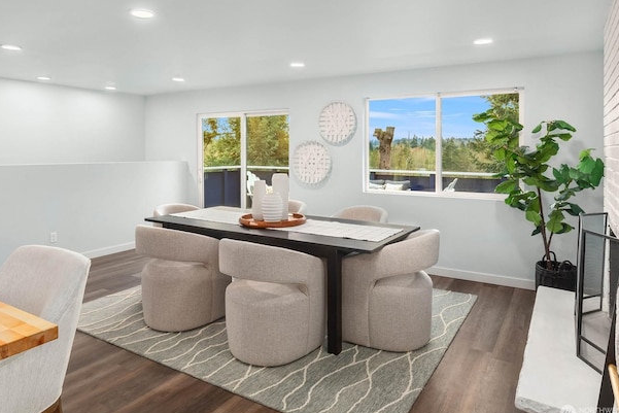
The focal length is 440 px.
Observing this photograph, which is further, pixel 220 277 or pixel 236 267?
pixel 220 277

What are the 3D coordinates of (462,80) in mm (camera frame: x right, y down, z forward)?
(1615, -1323, 4675)

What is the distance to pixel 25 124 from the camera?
5941 millimetres

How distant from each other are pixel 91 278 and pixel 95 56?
2.28m

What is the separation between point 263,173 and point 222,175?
2.63 ft

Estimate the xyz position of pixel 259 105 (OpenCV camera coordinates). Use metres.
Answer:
(-0.70, -1.39, 6.08)

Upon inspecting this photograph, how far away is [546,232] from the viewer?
14.5 feet

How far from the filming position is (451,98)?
4841mm

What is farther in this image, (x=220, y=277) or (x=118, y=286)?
(x=118, y=286)

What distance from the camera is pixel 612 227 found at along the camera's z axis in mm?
2580

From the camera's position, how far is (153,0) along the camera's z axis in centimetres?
276

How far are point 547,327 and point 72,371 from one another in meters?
2.87

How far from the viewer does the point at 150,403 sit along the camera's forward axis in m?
2.37

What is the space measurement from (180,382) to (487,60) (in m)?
4.01

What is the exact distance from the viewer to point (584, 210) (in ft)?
13.6

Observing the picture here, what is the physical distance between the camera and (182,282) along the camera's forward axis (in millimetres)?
3257

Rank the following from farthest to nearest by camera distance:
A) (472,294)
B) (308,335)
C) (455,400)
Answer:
1. (472,294)
2. (308,335)
3. (455,400)

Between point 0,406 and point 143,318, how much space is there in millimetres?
2219

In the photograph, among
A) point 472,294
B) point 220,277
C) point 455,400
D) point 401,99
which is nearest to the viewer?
point 455,400

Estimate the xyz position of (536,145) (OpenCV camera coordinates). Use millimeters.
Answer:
(2237, -600, 4383)

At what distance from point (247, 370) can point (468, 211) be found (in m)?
3.05

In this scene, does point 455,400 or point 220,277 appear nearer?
point 455,400

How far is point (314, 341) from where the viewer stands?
2959 mm
